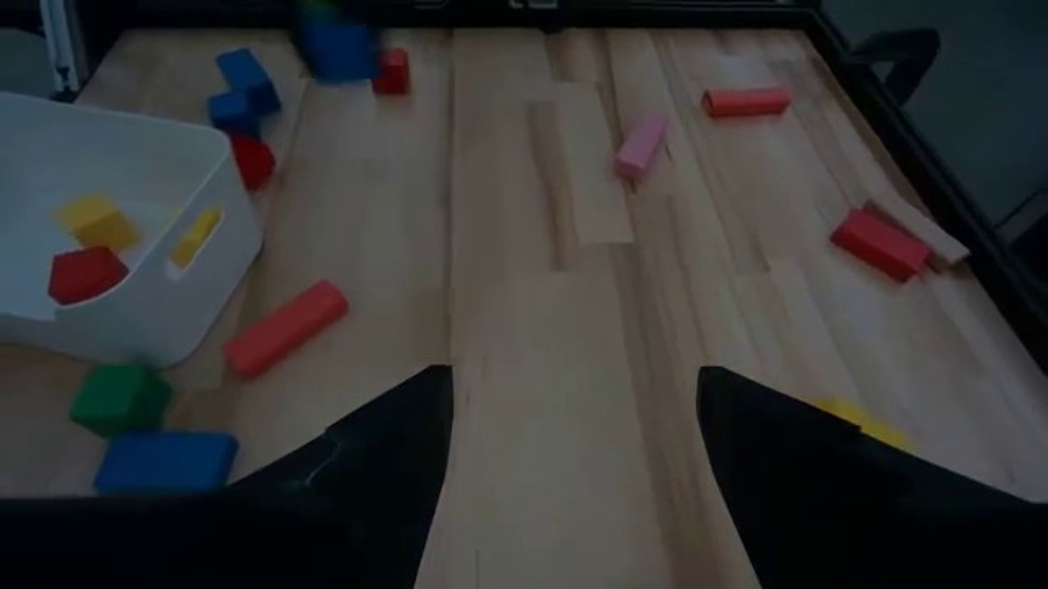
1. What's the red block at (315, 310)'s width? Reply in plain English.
It measures about 1.0 inches.
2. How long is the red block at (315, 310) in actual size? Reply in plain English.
Approximately 2.9 inches.
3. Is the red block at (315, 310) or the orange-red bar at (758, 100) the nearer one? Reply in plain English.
I'd say the red block.
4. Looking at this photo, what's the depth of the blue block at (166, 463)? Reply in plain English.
10.8 inches from the camera.
